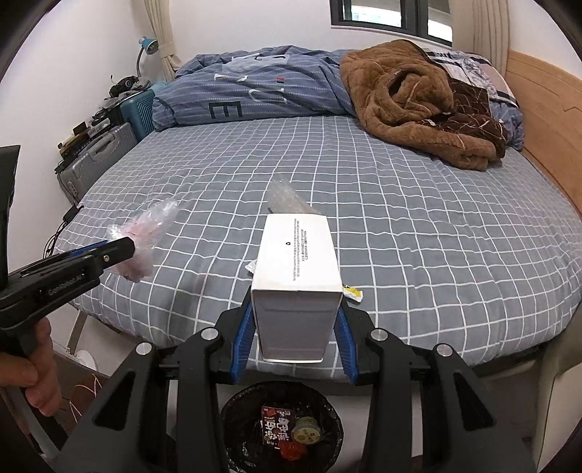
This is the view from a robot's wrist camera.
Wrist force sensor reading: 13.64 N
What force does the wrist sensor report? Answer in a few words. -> 13.64 N
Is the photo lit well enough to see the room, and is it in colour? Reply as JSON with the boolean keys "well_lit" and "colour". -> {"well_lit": true, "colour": true}
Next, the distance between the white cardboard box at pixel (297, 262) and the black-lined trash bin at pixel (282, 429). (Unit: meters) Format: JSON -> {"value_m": 0.657}
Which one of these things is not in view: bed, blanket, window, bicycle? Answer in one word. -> Bicycle
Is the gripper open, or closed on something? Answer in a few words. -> Closed on a white box
